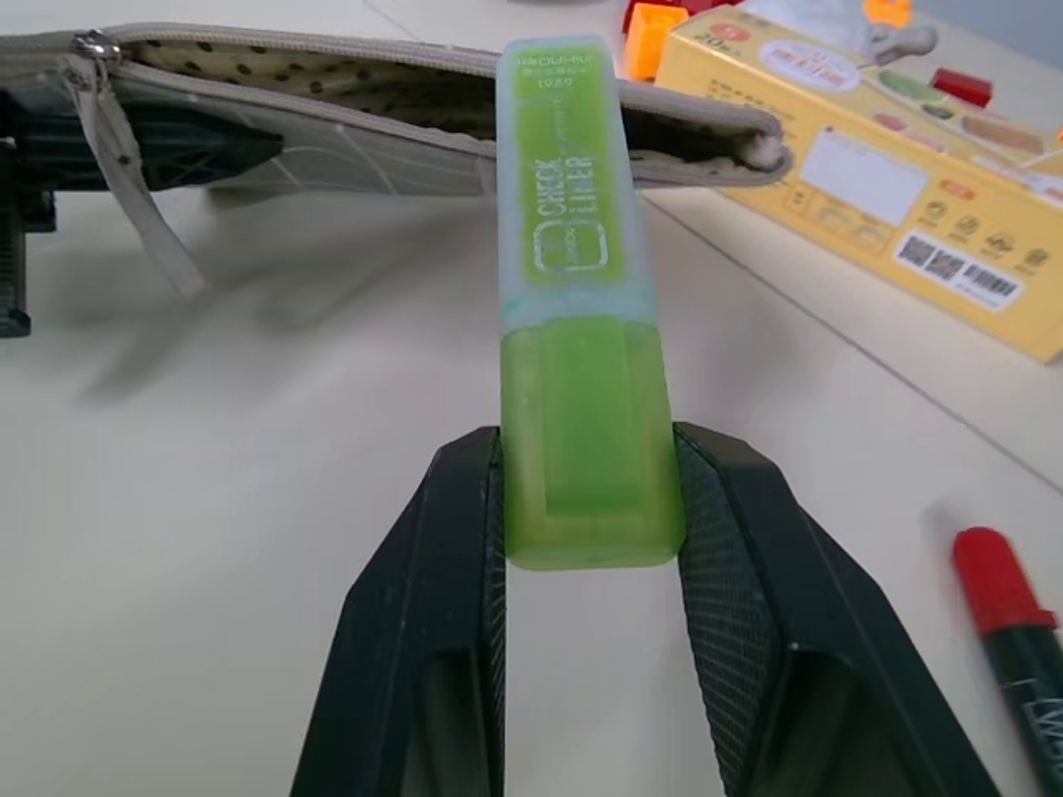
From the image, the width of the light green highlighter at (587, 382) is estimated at 2.4 cm.
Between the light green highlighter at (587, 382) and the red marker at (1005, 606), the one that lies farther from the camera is the red marker.
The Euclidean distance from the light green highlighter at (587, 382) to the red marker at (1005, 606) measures 16.9 cm.
